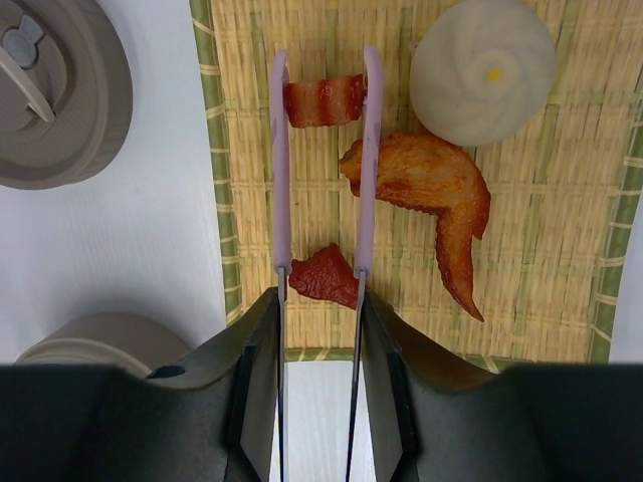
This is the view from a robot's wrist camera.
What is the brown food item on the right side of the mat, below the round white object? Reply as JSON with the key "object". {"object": "chicken wing"}
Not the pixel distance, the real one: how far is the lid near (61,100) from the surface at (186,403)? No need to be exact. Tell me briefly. roughly 212mm
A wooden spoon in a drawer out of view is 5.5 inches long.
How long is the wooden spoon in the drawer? 5.5 inches
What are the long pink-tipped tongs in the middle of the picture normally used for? They are normally used for gripping and picking things up.
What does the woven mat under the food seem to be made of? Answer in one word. Bamboo
